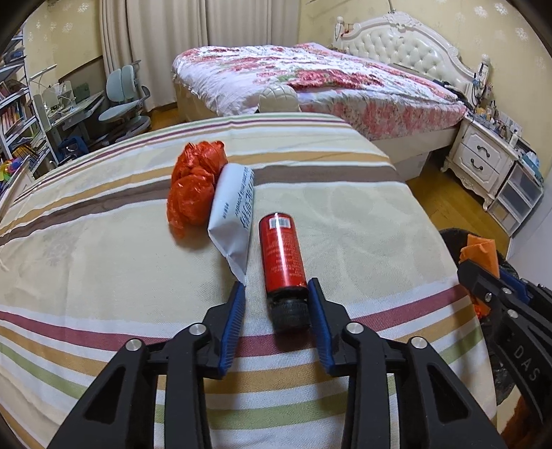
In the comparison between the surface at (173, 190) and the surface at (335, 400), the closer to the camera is the surface at (335, 400).
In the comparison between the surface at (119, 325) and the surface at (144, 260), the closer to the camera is the surface at (119, 325).
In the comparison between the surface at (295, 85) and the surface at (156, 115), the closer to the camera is the surface at (295, 85).
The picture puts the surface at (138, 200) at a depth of 18 cm.
